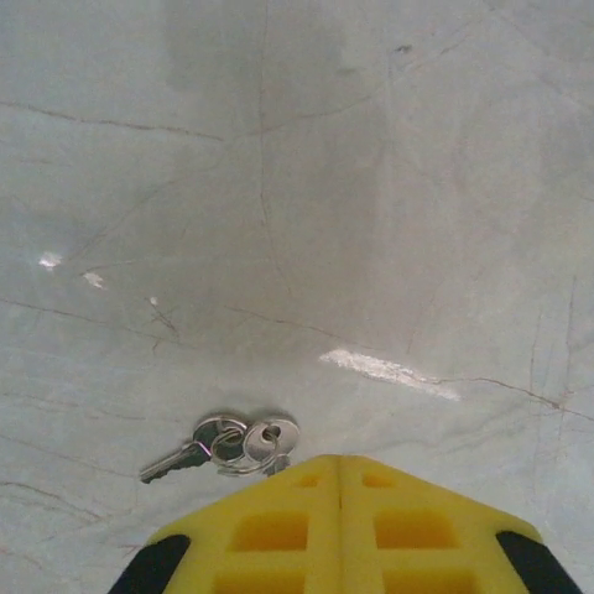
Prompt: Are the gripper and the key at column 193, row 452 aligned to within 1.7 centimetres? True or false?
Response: false

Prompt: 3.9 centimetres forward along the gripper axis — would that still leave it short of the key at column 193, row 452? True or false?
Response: false

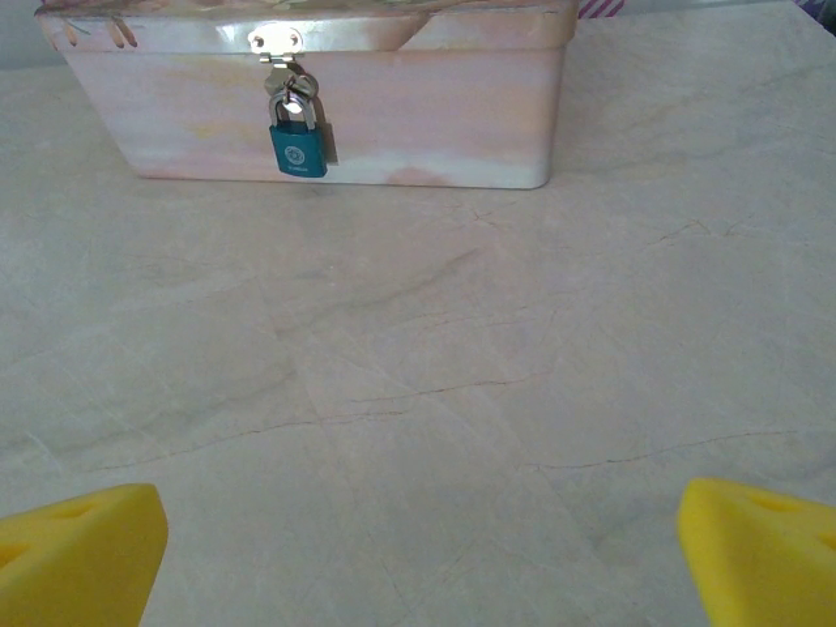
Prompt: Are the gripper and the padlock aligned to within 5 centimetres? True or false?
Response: false

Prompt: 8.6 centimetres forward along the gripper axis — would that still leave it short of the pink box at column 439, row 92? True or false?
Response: true

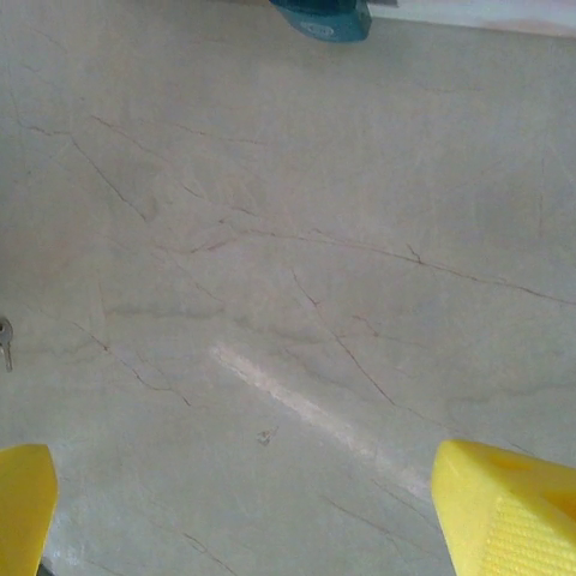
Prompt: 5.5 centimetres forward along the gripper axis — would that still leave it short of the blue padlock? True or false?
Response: true

